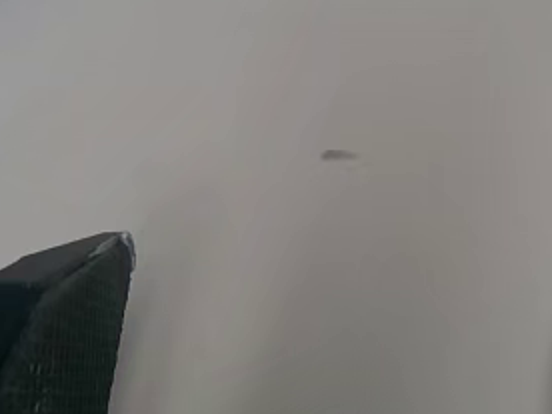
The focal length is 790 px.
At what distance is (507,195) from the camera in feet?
0.467

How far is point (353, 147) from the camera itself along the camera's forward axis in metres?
0.151

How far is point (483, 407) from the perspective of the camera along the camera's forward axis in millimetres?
122

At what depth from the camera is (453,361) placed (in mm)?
126

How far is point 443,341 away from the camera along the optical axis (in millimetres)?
128

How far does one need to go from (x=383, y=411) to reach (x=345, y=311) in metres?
0.018

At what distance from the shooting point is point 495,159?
147mm

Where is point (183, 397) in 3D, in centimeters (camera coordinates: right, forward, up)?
(-1.4, 12.6, -3.0)

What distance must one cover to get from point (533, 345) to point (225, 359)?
1.97 inches

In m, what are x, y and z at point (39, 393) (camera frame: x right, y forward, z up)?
(-0.021, 0.074, -0.017)

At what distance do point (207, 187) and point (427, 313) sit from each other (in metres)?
0.047

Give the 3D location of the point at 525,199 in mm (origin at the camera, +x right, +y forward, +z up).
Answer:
(46, 142, 1)

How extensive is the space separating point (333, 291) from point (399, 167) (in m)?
0.029

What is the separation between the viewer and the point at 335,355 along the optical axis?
129 millimetres

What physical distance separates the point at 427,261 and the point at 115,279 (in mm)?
59

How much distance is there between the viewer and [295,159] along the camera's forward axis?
150mm

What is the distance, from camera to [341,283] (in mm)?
136
